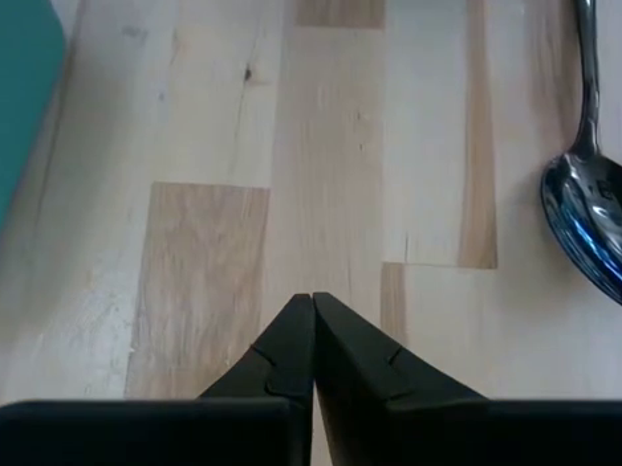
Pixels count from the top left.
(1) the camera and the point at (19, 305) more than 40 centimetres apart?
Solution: Nope
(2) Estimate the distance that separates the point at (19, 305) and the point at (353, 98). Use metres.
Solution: 0.153 metres
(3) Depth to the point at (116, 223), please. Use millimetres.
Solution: 160 millimetres
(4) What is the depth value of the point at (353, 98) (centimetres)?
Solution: 17.9 centimetres
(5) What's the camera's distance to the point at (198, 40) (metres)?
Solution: 0.180 metres
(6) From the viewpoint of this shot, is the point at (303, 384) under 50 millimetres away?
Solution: Nope
